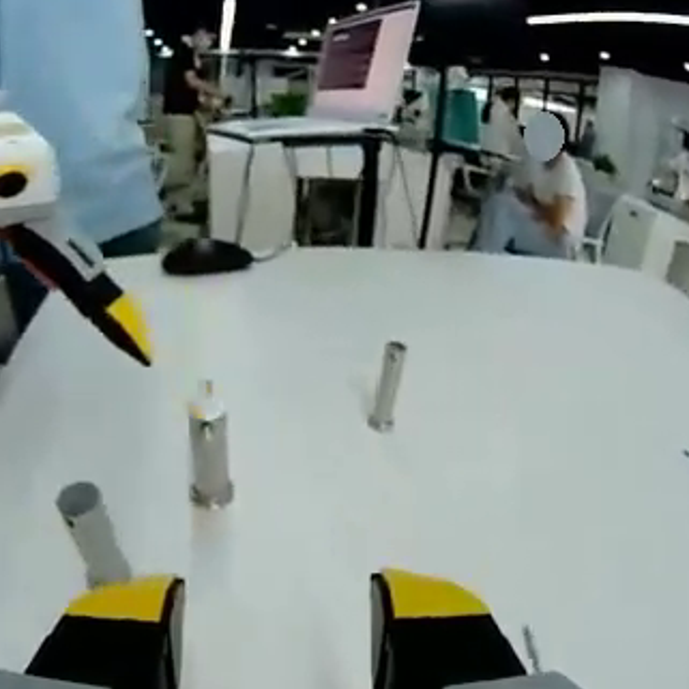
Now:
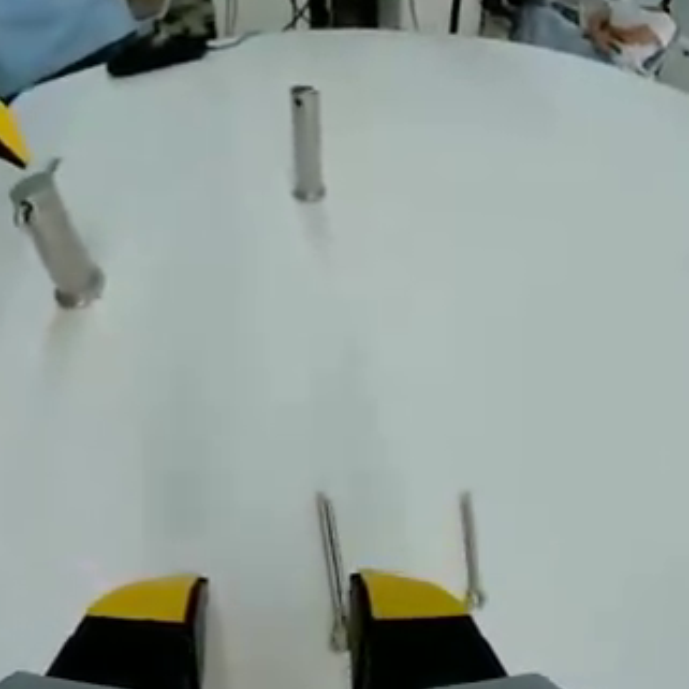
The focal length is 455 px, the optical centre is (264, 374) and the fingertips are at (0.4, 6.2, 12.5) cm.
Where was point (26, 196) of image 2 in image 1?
[204, 416]
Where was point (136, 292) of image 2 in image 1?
[262, 500]
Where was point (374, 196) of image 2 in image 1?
[426, 422]
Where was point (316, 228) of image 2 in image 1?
[391, 451]
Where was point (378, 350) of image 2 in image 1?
[452, 543]
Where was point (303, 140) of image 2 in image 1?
[387, 386]
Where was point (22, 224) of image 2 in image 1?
[195, 437]
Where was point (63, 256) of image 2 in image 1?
[216, 467]
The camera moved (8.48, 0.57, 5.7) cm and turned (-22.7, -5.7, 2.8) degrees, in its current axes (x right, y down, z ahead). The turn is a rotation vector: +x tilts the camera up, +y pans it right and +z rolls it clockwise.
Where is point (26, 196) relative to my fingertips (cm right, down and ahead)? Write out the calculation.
In image 1: (204, 416)
Lens distortion: too large to triangulate
Depth by eye ≈ 14.9 cm
Right of the camera ≈ -9.2 cm
Down from the camera ≈ -6.9 cm
Offset = (right, down, depth) - fingertips = (-9.2, -6.9, 14.9) - (0.4, 6.2, 12.5) = (-9.6, -13.1, 2.4) cm
If I closed now, would that point be between the fingertips? no
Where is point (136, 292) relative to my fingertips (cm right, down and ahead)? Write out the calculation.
In image 1: (262, 500)
Lens distortion: small
With the camera's turn undone = (262, 500) rotated by (22.7, 5.7, -2.8) degrees = (309, 315)
Shift in x = 309 - 136 = 173 px
Pixels from centre = 309 - 264 = 45 px
Depth = (focal length × move right - pixels from centre × move ahead) / shift = (455 × 8.48 - 45 × 5.7) / 173 = (3858.4 - 256.5) / 173 = 3601.9 / 173 = 20.8 cm
Right of the camera ≈ -6.1 cm
Down from the camera ≈ -3.9 cm
Offset = (right, down, depth) - fingertips = (-6.1, -3.9, 20.8) - (0.4, 6.2, 12.5) = (-6.5, -10.1, 8.3) cm
If I closed now, would that point be between the fingertips? no
